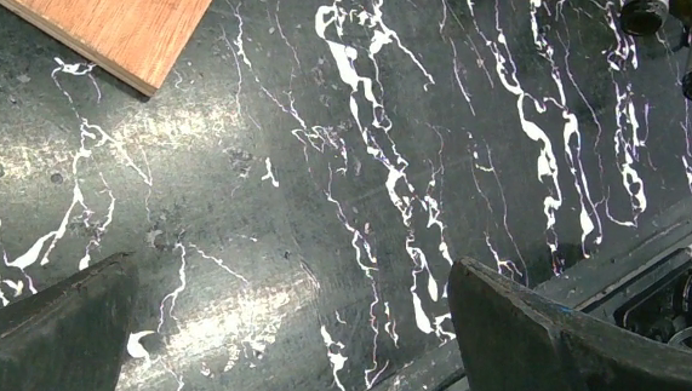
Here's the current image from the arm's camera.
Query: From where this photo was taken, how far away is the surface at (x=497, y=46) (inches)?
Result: 15.2 in from the camera.
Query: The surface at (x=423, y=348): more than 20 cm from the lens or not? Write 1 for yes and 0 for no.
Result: 1
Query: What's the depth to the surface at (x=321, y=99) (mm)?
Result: Its depth is about 298 mm.
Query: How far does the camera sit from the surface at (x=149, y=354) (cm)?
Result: The camera is 23.1 cm from the surface at (x=149, y=354).
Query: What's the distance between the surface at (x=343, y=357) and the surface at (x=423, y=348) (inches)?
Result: Around 2.2 in.
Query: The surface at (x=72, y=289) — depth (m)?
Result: 0.107 m from the camera.
